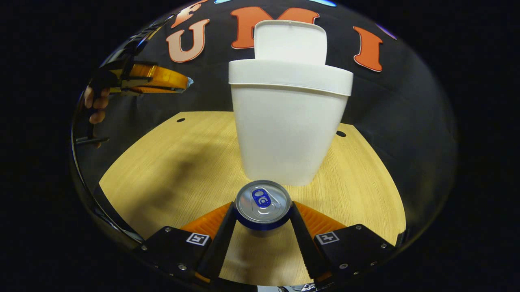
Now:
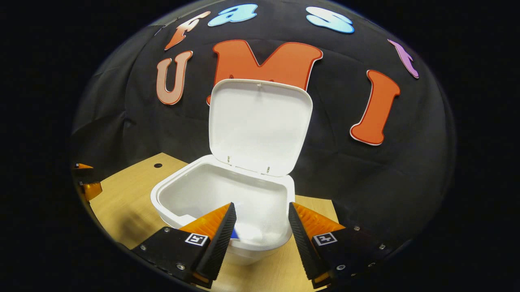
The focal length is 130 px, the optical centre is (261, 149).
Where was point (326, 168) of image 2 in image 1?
hidden
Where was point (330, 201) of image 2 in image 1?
[353, 126]
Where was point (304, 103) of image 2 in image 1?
[321, 32]
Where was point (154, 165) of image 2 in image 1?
[177, 121]
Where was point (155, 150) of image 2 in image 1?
[173, 111]
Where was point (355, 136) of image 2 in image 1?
[359, 62]
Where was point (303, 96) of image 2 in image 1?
[319, 29]
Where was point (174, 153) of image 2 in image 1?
[194, 107]
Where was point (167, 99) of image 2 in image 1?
[185, 57]
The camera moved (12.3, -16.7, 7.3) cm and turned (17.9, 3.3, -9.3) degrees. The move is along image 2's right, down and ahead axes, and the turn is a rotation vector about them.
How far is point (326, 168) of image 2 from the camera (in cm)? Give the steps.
In image 1: hidden, so can't triangulate
Depth ≈ 43.2 cm
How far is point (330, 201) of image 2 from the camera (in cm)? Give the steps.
In image 1: (353, 126)
Lens distortion: too large to triangulate
Depth ≈ 51.4 cm
